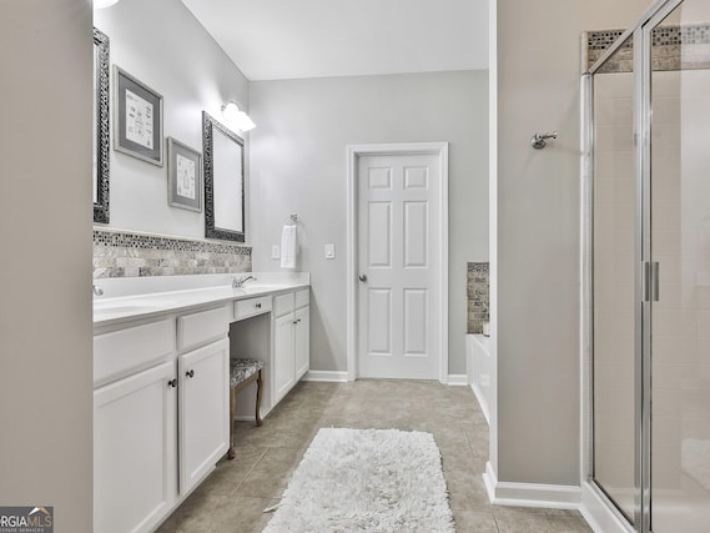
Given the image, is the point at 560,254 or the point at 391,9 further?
the point at 391,9

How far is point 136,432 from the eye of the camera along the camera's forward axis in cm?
123

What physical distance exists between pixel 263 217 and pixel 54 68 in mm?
2869

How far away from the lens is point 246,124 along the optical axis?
10.0ft

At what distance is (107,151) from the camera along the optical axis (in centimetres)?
183

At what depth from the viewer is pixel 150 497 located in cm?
129

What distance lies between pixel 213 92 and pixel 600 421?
3076 millimetres

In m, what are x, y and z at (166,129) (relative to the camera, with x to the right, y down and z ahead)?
(-1.11, -0.82, 2.27)

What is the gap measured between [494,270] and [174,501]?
5.11ft

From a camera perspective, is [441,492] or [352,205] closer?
[441,492]

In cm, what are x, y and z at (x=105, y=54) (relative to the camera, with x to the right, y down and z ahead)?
(-117, -100, 180)

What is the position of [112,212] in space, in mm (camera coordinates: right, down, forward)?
(-1176, -262, 1874)

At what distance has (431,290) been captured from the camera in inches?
126

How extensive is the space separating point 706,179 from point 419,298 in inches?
88.1

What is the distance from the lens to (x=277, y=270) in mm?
3300

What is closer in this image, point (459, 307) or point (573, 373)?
point (573, 373)

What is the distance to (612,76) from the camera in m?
1.39

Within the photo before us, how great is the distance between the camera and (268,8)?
8.00 ft

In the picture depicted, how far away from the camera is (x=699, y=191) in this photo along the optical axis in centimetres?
113

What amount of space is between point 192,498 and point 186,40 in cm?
262

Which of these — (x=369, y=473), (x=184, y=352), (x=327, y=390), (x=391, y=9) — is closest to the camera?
(x=184, y=352)

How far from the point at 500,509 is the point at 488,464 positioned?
0.22 metres

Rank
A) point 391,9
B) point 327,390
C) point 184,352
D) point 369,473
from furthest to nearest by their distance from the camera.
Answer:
point 327,390, point 391,9, point 369,473, point 184,352
